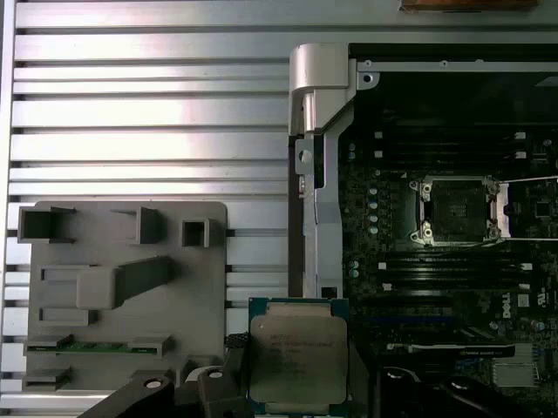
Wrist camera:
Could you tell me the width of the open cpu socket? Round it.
9 cm
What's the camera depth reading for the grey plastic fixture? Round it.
26 cm
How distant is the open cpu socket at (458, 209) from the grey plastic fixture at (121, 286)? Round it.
34 cm
